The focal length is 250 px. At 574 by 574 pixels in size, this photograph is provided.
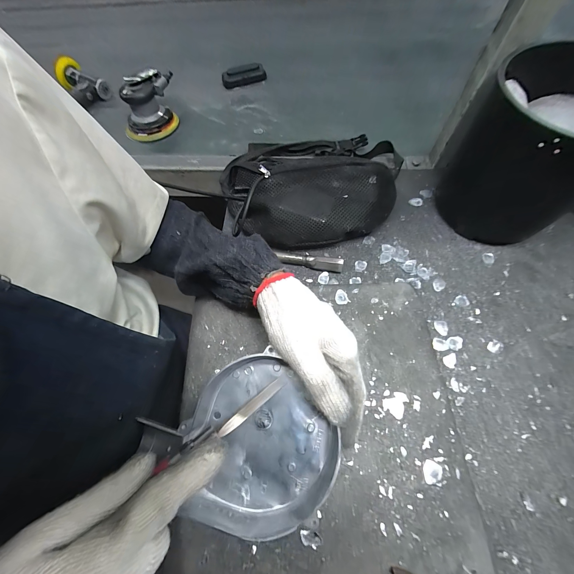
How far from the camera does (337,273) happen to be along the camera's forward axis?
15.17 inches

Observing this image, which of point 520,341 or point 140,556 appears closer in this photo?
point 140,556

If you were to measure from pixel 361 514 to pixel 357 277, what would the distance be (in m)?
0.27

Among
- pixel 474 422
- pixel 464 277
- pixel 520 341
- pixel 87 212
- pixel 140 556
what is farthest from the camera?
pixel 464 277

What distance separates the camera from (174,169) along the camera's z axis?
532mm

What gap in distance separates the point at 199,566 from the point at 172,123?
2.526ft

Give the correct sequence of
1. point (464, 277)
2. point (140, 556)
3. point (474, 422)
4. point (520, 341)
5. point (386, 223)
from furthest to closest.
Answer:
point (386, 223) → point (464, 277) → point (520, 341) → point (474, 422) → point (140, 556)

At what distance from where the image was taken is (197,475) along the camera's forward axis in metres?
0.19

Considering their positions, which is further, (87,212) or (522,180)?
(522,180)

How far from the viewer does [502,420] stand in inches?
11.58

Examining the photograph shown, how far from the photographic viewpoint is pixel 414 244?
0.40m

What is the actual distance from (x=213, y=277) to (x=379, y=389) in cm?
22.3

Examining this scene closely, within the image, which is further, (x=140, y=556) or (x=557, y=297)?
(x=557, y=297)

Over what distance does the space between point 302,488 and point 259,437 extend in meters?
0.06

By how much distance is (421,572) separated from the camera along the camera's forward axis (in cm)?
22.2

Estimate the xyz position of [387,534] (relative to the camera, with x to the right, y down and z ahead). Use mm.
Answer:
(92, 229, 234)

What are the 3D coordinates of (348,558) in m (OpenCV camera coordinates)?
(0.056, 0.246, 0.230)

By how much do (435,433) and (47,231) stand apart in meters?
0.40

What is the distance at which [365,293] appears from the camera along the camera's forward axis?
33.6 centimetres

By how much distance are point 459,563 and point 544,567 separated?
0.10m

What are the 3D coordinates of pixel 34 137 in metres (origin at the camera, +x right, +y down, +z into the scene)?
(-0.180, -0.106, 0.180)

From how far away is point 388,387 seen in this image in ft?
0.94

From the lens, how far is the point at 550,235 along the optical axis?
397mm
